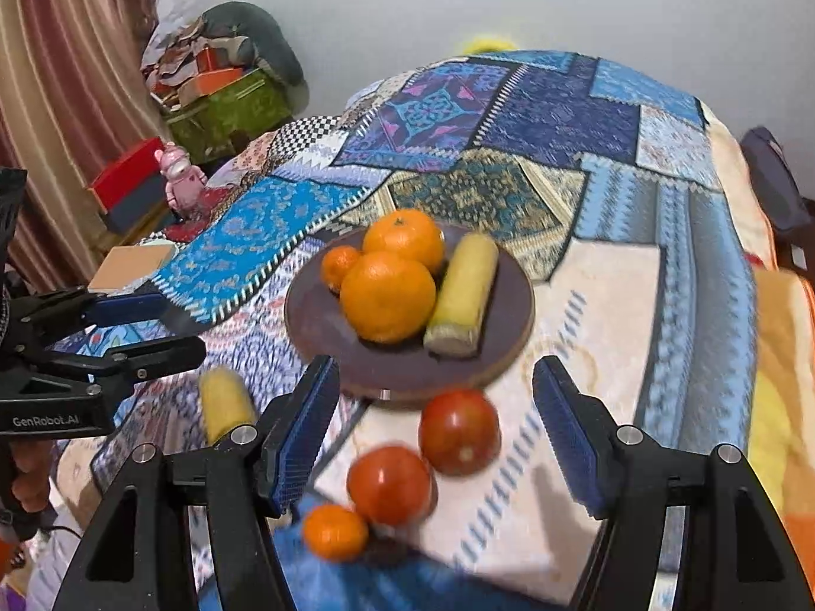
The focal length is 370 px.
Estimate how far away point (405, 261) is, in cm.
24.3
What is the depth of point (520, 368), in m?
0.24
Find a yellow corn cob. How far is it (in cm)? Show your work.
Pixel: (462, 293)
Edges: (440, 288), (488, 301)
Apparent span = √((488 − 440)² + (301 − 288)²) = 50 px
Physical span ≈ 3.6 cm
Distance from the camera = focal length × physical span ÷ apparent span = 370 × 3.6 ÷ 50 = 26.6 cm
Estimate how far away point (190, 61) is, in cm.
118.9
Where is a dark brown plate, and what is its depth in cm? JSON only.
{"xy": [507, 317], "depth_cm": 26.6}
